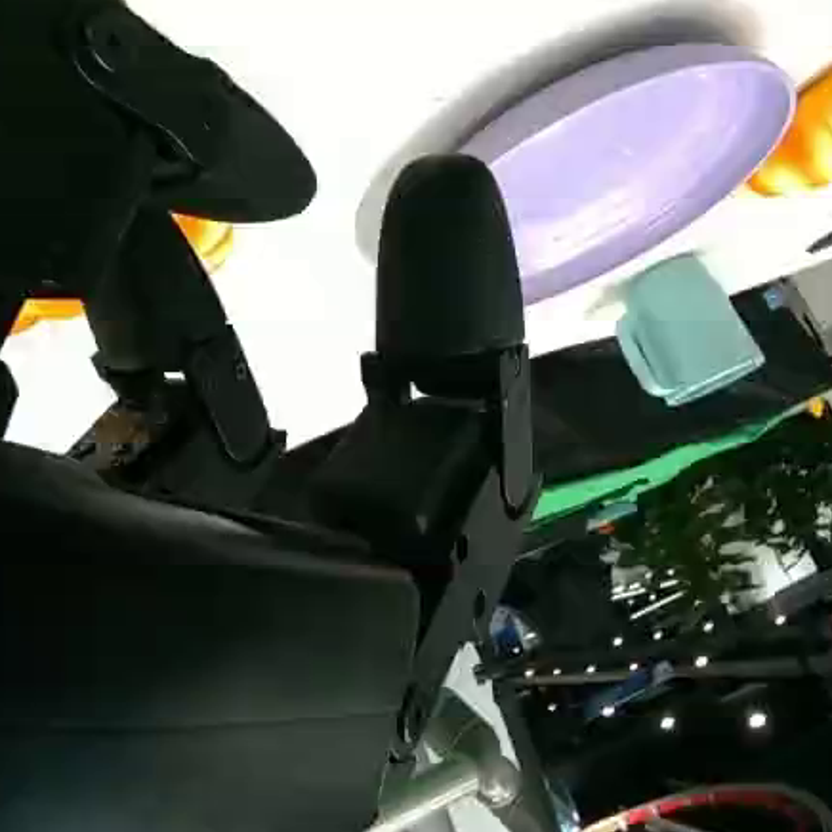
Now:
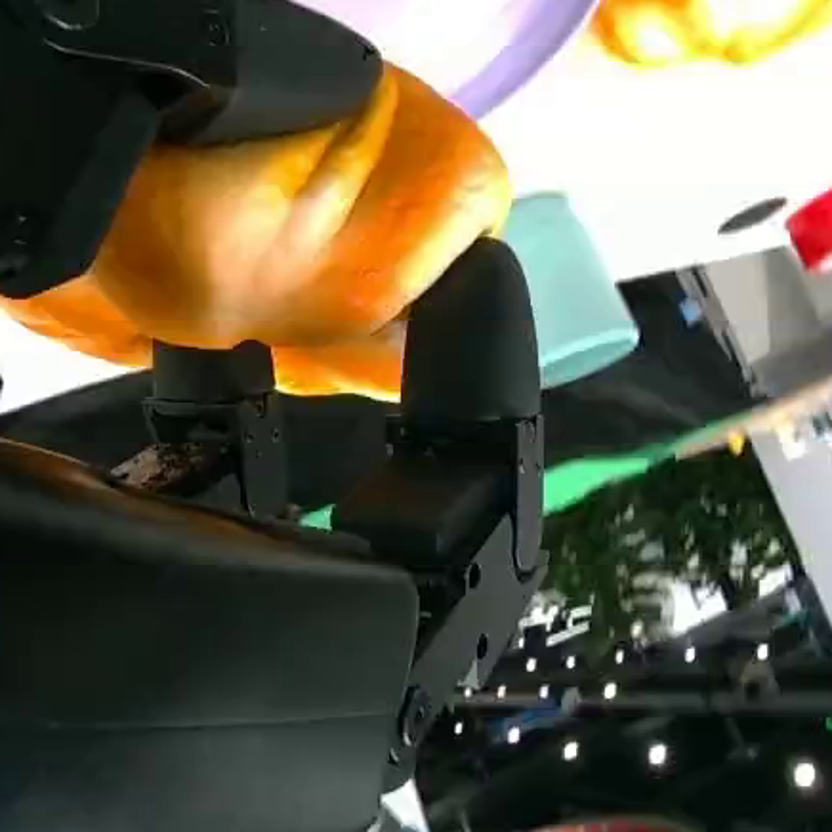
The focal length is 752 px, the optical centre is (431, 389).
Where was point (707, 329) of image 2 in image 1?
[788, 312]
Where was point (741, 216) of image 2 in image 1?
[829, 237]
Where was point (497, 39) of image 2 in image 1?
[677, 191]
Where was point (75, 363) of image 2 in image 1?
[329, 417]
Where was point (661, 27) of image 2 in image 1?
[789, 174]
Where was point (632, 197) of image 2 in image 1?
[743, 244]
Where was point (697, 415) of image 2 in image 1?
[787, 395]
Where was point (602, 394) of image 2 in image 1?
hidden
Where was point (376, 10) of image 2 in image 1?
[600, 186]
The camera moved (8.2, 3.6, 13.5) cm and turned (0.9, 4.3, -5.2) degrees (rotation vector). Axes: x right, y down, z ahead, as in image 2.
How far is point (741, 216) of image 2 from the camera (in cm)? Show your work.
In image 1: (829, 237)
Lens distortion: small
Corrected for the turn = (829, 237) rotated by (-0.9, -4.3, 5.2) degrees = (769, 287)
Disparity in y = 287 - 216 = 71 px
Pixels from centre = 287 - 389 = -102 px
Depth = (focal length * move down - pixels from centre * move ahead) / disparity = (752 * 3.6 - (-102) * 13.5) / 71 = (2707.2 - (-1377)) / 71 = 4084.2 / 71 = 57.5 cm
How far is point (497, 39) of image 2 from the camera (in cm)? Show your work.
In image 1: (677, 191)
Lens distortion: small
Corrected for the turn = (677, 191) rotated by (-0.9, -4.3, 5.2) degrees = (631, 228)
Disparity in y = 228 - 39 = 189 px
Pixels from centre = 228 - 389 = -161 px
Depth = (focal length * move down - pixels from centre * move ahead) / disparity = (752 * 3.6 - (-161) * 13.5) / 189 = (2707.2 - (-2173.5)) / 189 = 4880.7 / 189 = 25.8 cm
